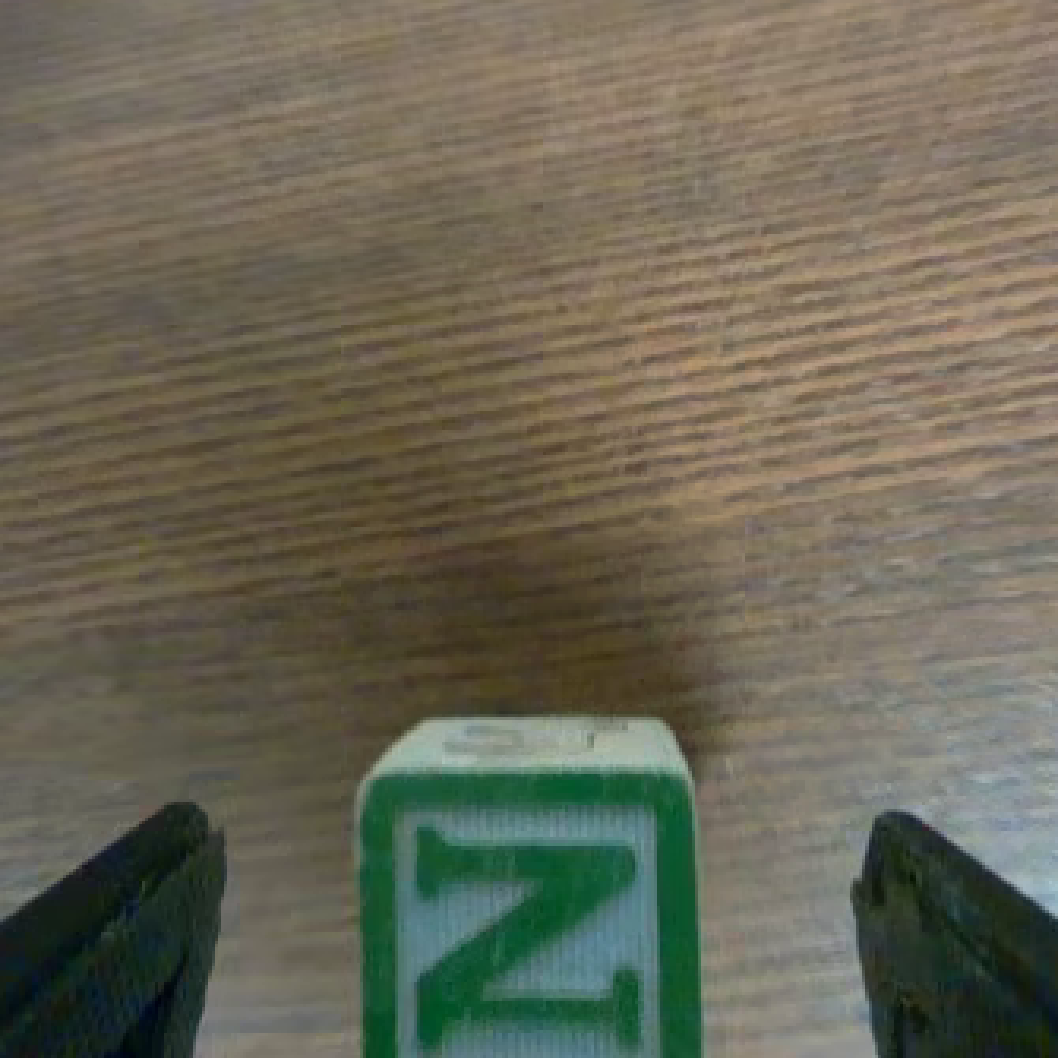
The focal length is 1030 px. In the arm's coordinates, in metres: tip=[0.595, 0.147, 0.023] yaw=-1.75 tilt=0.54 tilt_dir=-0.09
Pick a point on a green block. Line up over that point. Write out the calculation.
Green block: pixel (525, 866)
Where the gripper would land: (532, 863)
Offset right in the image ≈ 0.000 m
Offset up in the image ≈ 0.002 m
Image right, in the arm's axes = (cos(yaw), sin(yaw)) = (cos(-1.75), sin(-1.75)) = (-0.178, -0.984)
Image up, in the arm's axes = (-sin(yaw), cos(yaw)) = (0.984, -0.178)
Move = offset right * image right + offset up * image up = 0.000 * (-0.178, -0.984) + 0.002 * (0.984, -0.178) = (0.002, 0.000) m
New position = tip + move = (0.595, 0.147) + (0.002, 0.000) = (0.597, 0.147) m
Distance to move = sqrt(0.002^2 + 0.000^2) = 0.002 m
Lined up already (within 0.02 m)? 0.002 < 0.02, so yes
